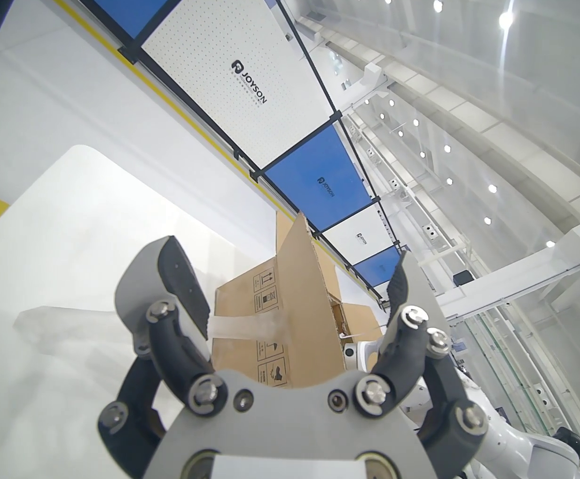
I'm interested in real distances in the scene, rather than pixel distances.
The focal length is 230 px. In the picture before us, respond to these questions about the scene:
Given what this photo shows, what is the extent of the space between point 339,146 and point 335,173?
350 millimetres

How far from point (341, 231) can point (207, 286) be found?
333.1 centimetres

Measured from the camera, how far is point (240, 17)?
159.3 centimetres

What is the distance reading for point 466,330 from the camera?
814.0 centimetres

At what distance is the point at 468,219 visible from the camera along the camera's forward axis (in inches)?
321.86

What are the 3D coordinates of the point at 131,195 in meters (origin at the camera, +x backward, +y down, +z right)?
(-0.405, -0.080, -0.291)

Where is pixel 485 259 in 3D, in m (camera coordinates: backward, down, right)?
(-7.418, 0.676, 6.766)

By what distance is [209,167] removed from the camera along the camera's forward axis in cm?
187.3

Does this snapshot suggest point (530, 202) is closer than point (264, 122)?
No

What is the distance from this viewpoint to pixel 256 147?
7.774ft

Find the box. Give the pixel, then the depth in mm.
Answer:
(277,318), 300 mm

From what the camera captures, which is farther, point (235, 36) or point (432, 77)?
point (432, 77)

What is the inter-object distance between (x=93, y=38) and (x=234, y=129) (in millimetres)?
1158

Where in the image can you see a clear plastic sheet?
(64, 332)

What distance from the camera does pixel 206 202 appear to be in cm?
161.3

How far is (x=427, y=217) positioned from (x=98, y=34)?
9.75m

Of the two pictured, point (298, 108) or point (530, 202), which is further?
point (530, 202)

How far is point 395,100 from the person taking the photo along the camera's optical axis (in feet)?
30.85

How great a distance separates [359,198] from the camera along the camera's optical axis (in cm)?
314.8
